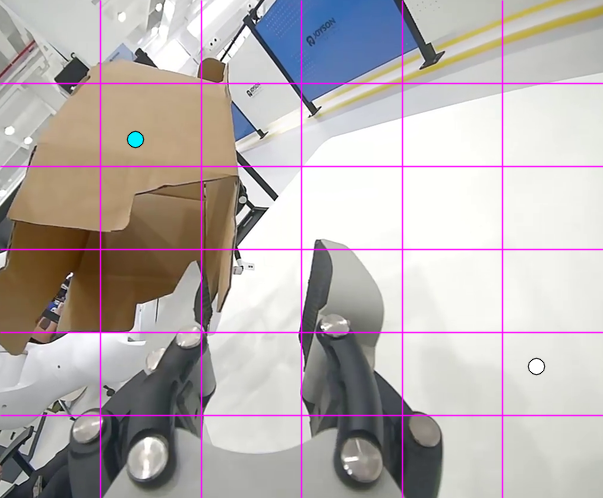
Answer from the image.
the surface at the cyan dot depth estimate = 0.11 m.
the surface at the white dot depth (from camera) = 0.20 m.
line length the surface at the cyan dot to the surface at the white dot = 0.27 m.
